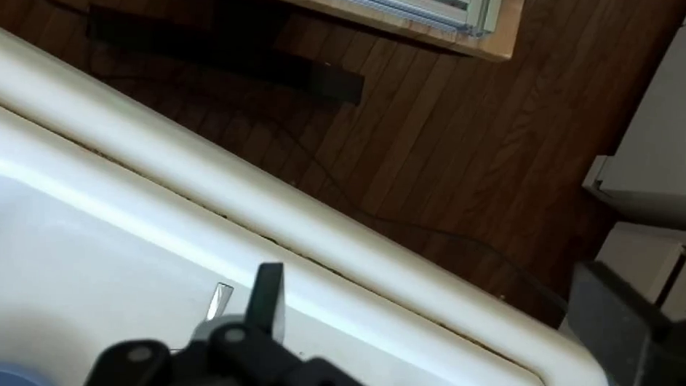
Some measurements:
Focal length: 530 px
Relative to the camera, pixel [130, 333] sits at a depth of 55.9 centimeters.
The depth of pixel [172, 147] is 42.4 centimeters.
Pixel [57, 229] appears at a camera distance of 53.2 centimeters.
